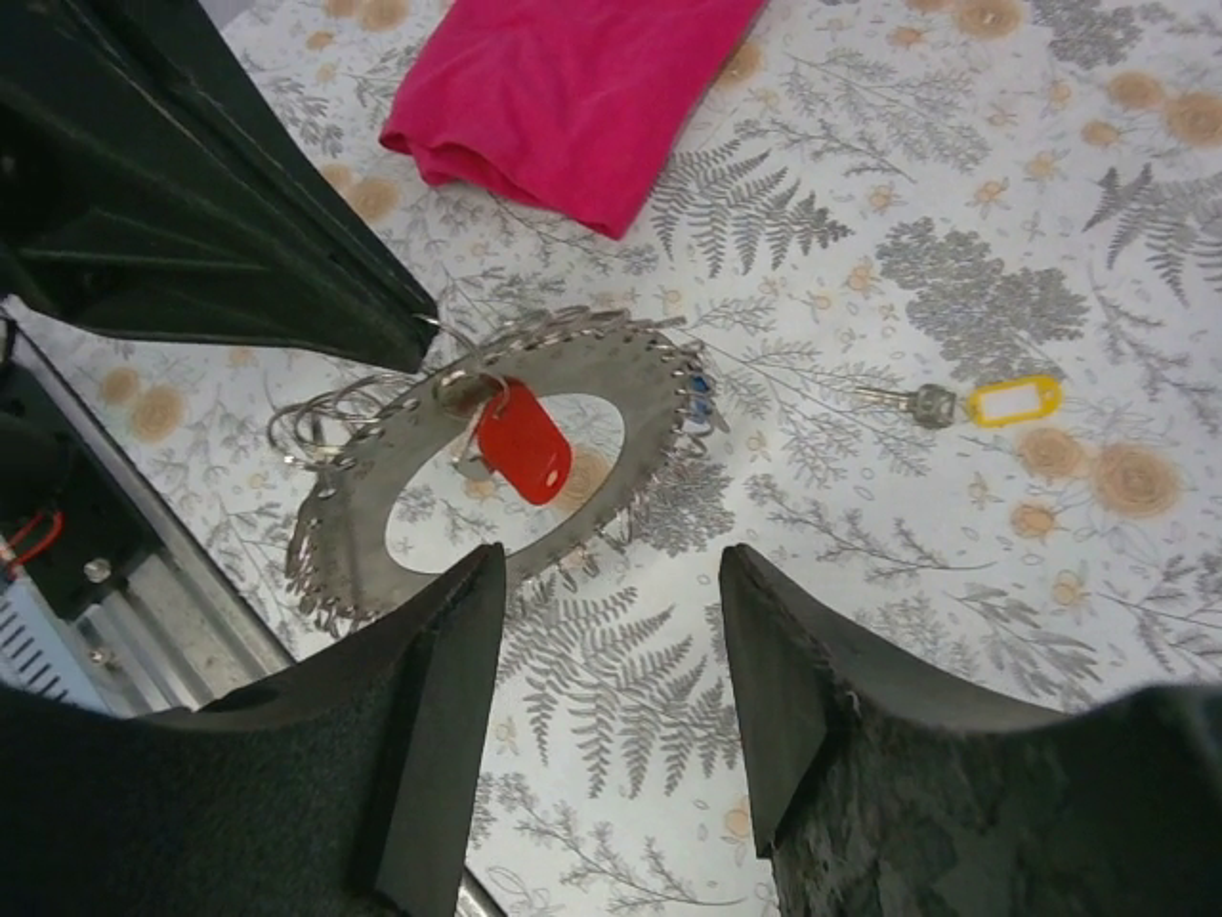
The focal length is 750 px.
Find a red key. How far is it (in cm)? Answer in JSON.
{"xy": [524, 447], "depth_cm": 20.1}
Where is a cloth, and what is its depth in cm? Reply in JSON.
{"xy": [548, 104], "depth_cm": 48.5}
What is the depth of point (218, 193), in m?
0.137
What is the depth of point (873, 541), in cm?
38.6
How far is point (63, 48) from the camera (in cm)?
12.0
